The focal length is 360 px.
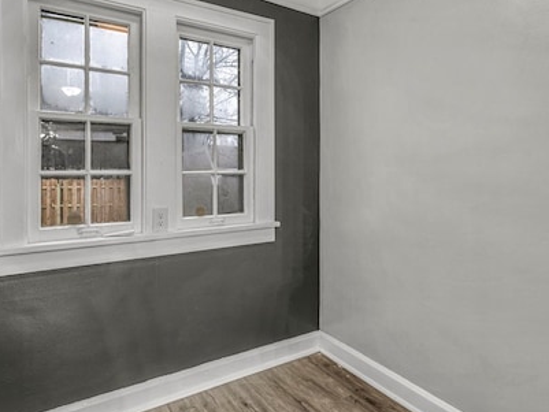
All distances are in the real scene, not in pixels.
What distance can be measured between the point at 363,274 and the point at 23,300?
6.52 ft

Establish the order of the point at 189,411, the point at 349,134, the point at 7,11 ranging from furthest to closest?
the point at 349,134 → the point at 189,411 → the point at 7,11

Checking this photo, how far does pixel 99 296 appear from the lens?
199cm

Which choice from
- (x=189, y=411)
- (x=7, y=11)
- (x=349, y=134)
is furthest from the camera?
(x=349, y=134)

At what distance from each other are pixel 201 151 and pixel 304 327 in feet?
5.05

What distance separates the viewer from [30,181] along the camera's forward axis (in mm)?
1787

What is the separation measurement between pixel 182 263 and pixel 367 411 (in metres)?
1.37

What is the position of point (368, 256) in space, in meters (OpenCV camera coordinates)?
(0.61, 0.33, 2.45)

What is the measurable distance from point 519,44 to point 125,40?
2033 mm

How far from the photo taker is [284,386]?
2396mm

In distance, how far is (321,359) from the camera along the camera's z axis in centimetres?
275

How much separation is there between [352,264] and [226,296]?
89 centimetres

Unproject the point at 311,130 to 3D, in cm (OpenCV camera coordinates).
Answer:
(27, -59, 277)

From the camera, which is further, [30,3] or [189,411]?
[189,411]

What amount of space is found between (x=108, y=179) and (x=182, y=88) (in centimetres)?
74

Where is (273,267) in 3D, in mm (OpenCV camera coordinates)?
(-20, 437, 2646)

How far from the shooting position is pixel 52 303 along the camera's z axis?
1864mm

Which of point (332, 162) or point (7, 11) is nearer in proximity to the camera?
point (7, 11)

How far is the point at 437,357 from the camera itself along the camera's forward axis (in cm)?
207

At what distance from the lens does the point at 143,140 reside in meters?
2.07

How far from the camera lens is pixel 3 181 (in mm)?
1685

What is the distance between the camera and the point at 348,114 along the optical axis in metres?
2.54

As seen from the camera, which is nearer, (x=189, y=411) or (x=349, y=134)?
(x=189, y=411)
